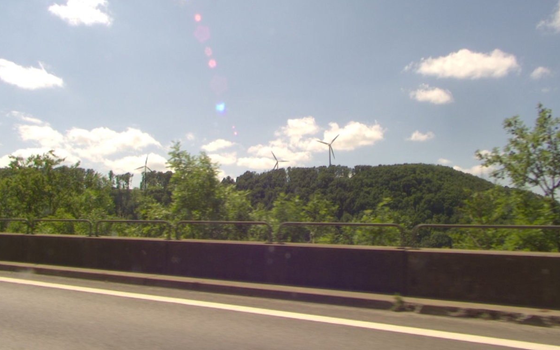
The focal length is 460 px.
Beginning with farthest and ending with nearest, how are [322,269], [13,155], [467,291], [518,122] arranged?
1. [13,155]
2. [518,122]
3. [322,269]
4. [467,291]

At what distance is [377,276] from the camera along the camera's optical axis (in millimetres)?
7597

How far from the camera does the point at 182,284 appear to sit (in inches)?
338

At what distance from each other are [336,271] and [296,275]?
0.76 metres

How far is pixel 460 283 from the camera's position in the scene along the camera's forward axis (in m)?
7.05

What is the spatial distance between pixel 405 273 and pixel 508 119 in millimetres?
14843

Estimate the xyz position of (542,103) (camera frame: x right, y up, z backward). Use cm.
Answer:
(1128, 293, -2067)

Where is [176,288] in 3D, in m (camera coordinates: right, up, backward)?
(-2.00, -2.09, -8.61)

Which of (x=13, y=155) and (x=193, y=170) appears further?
(x=13, y=155)

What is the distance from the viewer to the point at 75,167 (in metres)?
26.7

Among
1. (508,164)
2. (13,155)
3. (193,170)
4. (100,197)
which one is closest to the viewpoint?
(193,170)

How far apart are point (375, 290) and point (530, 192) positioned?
573 inches

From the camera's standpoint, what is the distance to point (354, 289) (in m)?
7.75

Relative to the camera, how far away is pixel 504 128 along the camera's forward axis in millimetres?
19945

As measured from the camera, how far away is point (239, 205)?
1413cm

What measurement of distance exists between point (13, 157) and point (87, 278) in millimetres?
22983

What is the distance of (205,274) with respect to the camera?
914cm

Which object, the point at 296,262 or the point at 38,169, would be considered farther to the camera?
the point at 38,169

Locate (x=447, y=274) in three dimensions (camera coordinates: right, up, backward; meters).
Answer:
(2.57, -1.49, -7.13)

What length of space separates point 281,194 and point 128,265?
547 cm

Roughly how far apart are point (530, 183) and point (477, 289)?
15507 mm

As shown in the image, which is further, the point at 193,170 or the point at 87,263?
the point at 193,170

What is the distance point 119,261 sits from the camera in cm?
1021
